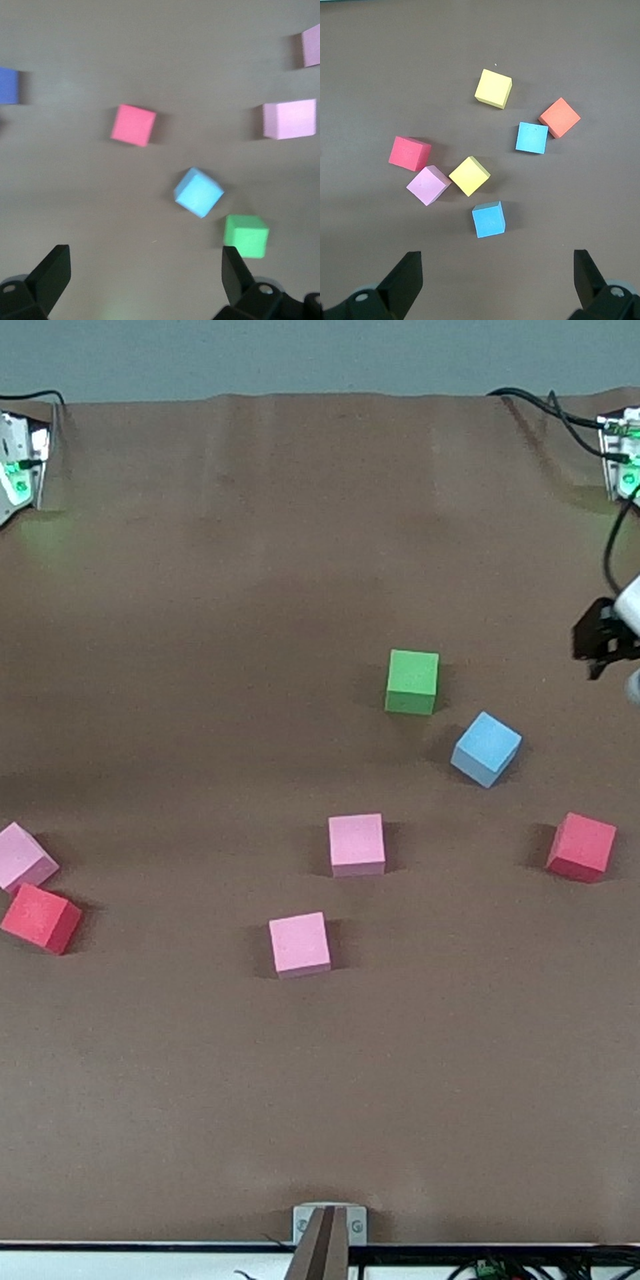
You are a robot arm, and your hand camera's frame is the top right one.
Q: Is the orange cube near [559, 117] less than 60 cm from where the fingers end?
a. No
b. Yes
A: b
